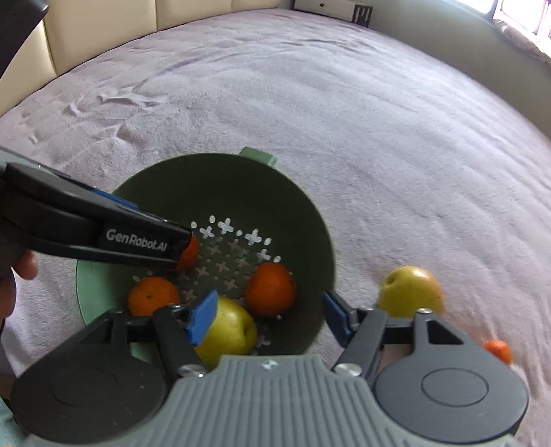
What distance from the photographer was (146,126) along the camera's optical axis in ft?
1.24

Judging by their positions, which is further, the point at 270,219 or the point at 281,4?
the point at 281,4

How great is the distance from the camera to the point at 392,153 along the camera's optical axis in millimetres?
391

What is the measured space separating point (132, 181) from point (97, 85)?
0.53 metres

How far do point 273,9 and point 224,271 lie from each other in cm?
162.7

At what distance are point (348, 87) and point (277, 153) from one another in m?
0.32

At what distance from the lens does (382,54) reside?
793mm

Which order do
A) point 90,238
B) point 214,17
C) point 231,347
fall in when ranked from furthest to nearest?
point 214,17, point 231,347, point 90,238

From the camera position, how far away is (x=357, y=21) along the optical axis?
4.604 feet

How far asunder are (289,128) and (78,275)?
1.150 ft

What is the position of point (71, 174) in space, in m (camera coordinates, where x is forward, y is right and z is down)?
(0.309, -0.306, -0.076)

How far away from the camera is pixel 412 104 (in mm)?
532

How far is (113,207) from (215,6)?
1392 millimetres

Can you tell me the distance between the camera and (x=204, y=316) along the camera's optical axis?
0.359 ft

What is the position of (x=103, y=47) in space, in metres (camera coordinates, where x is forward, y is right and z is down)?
(0.666, -0.628, -0.659)

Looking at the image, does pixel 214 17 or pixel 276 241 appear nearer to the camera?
pixel 276 241

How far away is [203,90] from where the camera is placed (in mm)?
462

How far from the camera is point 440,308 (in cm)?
19.9

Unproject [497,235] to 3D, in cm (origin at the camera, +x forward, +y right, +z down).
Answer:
(30.8, 34.8, 1.6)

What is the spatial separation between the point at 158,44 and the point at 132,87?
0.38 m

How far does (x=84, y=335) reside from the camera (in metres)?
0.06

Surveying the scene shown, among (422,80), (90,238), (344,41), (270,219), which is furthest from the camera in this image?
(344,41)

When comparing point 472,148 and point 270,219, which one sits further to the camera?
point 472,148
